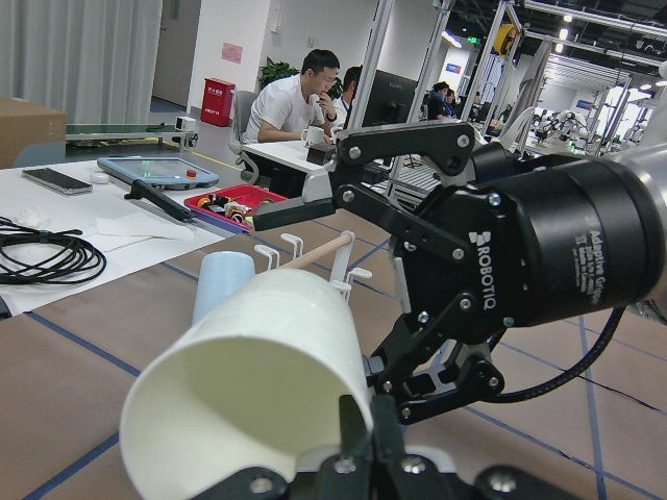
> Please report the distance between the lens and the spot at pixel x=527, y=468. In centimetres, please. A rough figure will do. Just the number.
59
> How far from the camera would you say the spot at pixel x=39, y=419 is in centimetres? A rough figure will do. Just the number.
47
> What's the depth of the spot at pixel x=417, y=236 in this frame in centimetres? A rough figure will do. Just the number.
22
> How far does the spot at pixel x=519, y=192 lie from the point of view of this shot in centimetres? A rough figure will do. Just the number.
22
> Kindly provide the distance between the spot at pixel x=39, y=419 and the spot at pixel x=527, y=468. In centimetres, please. A rough figure will do. Just the number.
54
> distance camera the spot at pixel x=155, y=381
In centimetres, please. A rough figure will do. Just the number.
17
> Camera distance of the spot at pixel x=108, y=477 in centimetres? A rough figure will do. Just the number.
43
